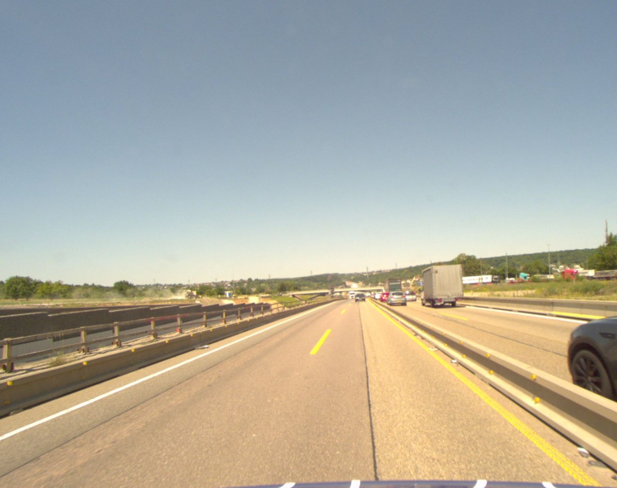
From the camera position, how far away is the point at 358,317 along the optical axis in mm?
22489

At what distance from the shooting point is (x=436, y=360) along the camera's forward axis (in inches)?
316

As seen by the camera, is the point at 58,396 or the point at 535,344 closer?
the point at 58,396

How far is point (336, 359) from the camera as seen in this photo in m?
8.75

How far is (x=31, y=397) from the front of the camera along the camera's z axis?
626cm

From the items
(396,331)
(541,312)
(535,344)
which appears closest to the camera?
(535,344)

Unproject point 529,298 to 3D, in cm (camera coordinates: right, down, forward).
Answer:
(1298, 315, 2009)

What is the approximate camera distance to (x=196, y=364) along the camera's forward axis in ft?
30.9

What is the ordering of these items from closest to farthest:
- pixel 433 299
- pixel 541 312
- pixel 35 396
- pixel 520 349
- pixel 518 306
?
pixel 35 396
pixel 520 349
pixel 541 312
pixel 518 306
pixel 433 299

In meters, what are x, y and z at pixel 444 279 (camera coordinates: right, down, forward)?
(10.10, 2.57, 26.40)

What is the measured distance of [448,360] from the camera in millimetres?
7545

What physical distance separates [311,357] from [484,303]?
66.6ft

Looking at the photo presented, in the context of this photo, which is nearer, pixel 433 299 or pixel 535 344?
pixel 535 344

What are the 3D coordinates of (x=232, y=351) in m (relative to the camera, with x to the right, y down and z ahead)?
(-2.22, 3.26, 11.26)

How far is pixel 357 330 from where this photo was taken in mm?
14774

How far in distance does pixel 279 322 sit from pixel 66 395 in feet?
51.6

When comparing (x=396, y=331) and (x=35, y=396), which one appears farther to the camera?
(x=396, y=331)

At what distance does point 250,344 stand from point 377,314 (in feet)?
44.6

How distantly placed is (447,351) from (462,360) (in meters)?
1.20

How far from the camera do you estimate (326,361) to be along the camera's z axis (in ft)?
28.6

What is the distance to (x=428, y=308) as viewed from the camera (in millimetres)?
28956

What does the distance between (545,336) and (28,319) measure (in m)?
49.4

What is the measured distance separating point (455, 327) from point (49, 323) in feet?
154
